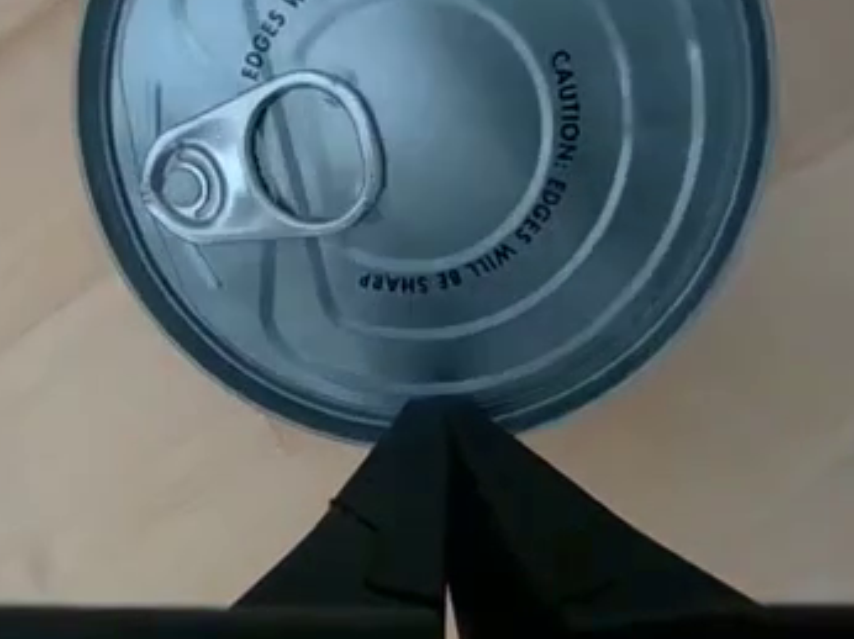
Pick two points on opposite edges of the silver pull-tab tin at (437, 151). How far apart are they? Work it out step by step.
Physical size ≈ 10.6 cm
Edges: (82, 151), (766, 151)
Size in the image = 766 − 82 = 684 px
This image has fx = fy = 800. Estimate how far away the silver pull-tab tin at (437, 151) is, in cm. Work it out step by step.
Depth = focal length × physical size / size in the image = 800 × 10.6 / 684 = 12.4 cm
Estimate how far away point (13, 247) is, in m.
0.158
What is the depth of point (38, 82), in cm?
15.0
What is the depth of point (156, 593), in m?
0.168
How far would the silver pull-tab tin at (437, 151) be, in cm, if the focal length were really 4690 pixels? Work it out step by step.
Depth = focal length × physical size / size in the image = 4690 × 10.6 / 684 = 72.7 cm
